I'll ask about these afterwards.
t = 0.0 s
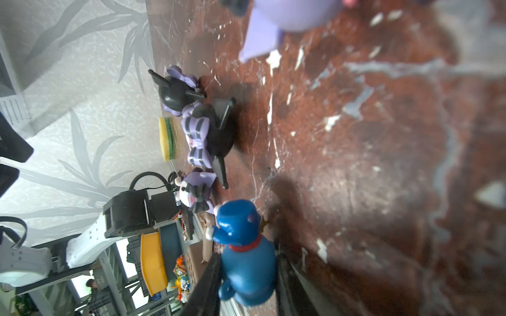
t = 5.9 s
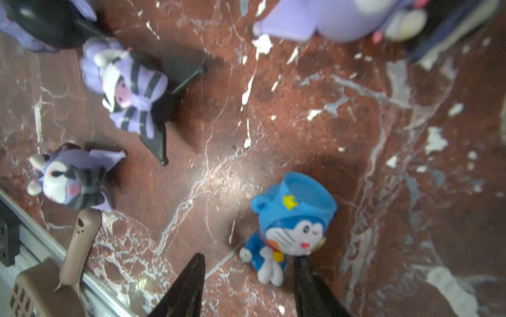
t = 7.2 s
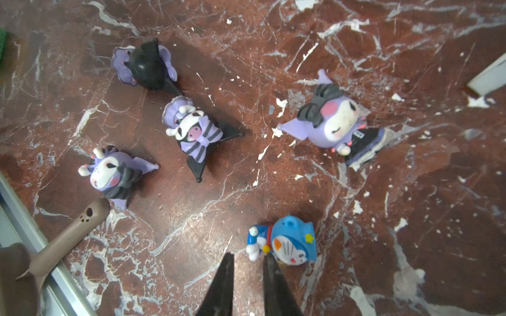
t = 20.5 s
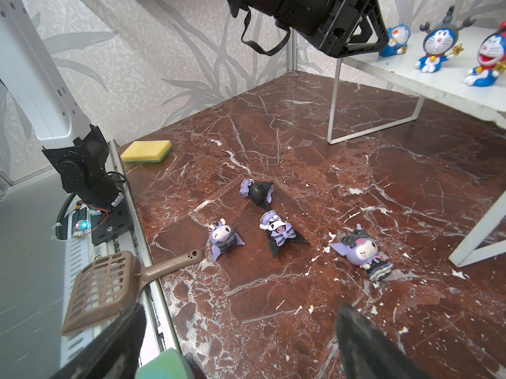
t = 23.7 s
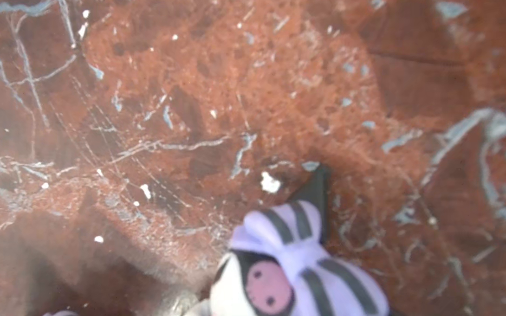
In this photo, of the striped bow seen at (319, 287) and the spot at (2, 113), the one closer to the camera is the striped bow seen at (319, 287).
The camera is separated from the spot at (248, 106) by 100 millimeters.
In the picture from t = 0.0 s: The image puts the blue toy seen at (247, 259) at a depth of 81 millimeters.
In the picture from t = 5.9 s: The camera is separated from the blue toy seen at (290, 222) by 66 millimeters.
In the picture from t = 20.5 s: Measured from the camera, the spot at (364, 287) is 269 millimeters away.
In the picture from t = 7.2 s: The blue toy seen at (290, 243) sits 111 millimeters from the camera.
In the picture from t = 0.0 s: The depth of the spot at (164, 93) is 178 millimeters.
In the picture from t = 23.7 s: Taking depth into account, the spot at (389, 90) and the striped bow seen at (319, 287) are 56 millimeters apart.
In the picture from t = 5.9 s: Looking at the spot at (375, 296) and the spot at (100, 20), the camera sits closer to the spot at (375, 296).
